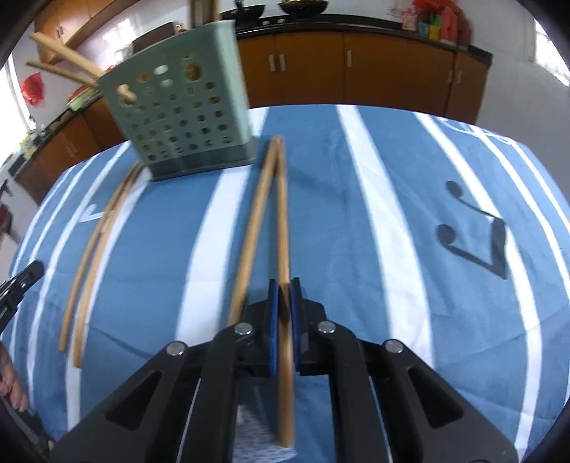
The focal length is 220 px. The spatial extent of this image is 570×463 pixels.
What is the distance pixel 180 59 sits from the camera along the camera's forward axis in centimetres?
11.6

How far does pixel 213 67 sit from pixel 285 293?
6.86 inches

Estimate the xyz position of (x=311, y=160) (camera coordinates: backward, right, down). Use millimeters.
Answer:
(-207, 27, -71)

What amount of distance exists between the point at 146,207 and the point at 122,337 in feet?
0.443

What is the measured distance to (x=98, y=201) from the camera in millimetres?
225

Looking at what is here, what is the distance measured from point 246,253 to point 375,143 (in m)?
0.187

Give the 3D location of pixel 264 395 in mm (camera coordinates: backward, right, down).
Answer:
(-95, -11, 90)

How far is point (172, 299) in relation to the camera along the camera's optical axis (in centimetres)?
13.5

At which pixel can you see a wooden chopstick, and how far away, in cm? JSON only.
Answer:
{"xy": [283, 228], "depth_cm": 15.7}

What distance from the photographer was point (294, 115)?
10.78 inches

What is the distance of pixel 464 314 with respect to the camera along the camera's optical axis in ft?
0.337

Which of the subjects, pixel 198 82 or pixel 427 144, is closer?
pixel 198 82

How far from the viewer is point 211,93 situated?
0.488ft

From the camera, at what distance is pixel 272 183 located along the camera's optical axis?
0.628ft

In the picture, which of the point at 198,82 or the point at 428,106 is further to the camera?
the point at 428,106

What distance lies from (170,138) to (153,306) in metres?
0.156

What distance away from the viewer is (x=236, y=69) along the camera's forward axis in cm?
15.2

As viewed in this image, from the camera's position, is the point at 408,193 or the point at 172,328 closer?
the point at 172,328
